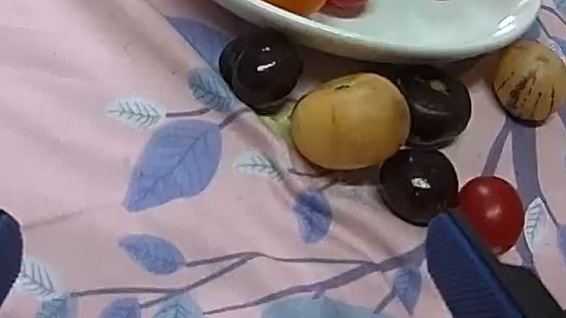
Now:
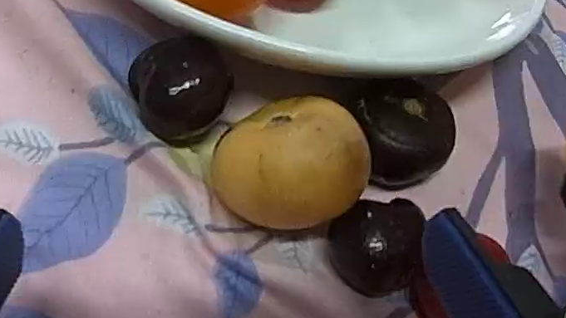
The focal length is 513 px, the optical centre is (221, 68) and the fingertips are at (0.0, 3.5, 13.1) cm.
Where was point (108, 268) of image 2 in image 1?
[211, 205]
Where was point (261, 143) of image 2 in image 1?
[332, 99]
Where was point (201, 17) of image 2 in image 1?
[281, 13]
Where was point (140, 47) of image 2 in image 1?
[224, 41]
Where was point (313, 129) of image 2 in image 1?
[370, 89]
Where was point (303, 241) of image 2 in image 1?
[360, 185]
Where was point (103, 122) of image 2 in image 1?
[201, 96]
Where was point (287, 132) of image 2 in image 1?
[350, 91]
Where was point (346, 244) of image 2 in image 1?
[394, 184]
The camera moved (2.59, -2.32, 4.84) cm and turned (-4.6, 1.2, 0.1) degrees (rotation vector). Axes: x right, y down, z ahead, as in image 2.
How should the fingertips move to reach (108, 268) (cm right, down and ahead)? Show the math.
Match in image 1: (211, 205)
Lens distortion: too large to triangulate
Depth by eye ≈ 13.9 cm
Right of the camera ≈ -3.3 cm
Down from the camera ≈ 5.9 cm
From the fingertips = (right, down, depth) − fingertips = (-3.3, 5.9, 13.9) − (0.0, 3.5, 13.1) = (-3.3, 2.4, 0.8) cm
Is that point where the fingertips would close? no
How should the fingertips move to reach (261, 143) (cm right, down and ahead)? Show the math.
Match in image 1: (332, 99)
Lens distortion: small
Corrected for the turn = (332, 99) rotated by (4.6, -1.2, -0.1) degrees = (321, 58)
Disparity in y = 58 − 143 = -85 px
Pixels from centre = 58 − 68 = -10 px
Depth = (focal length × move down − pixels from centre × move ahead) ÷ disparity = (513 × (-2.32) − (-10) × 4.84) ÷ (-85) = (-1190.16 − (-48.4)) ÷ (-85) = -1141.76 ÷ (-85) = 13.4 cm
Right of the camera = (x − centre x) × depth ÷ focal length = (261 − 221) × 13.4 ÷ 513 = 1.0 cm
Down from the camera = (y − centre y) × depth ÷ focal length = (143 − 68) × 13.4 ÷ 513 = 2.0 cm
From the fingertips = (right, down, depth) − fingertips = (1.0, 2.0, 13.4) − (0.0, 3.5, 13.1) = (1.0, -1.5, 0.3) cm
Is that point where the fingertips would close? maybe
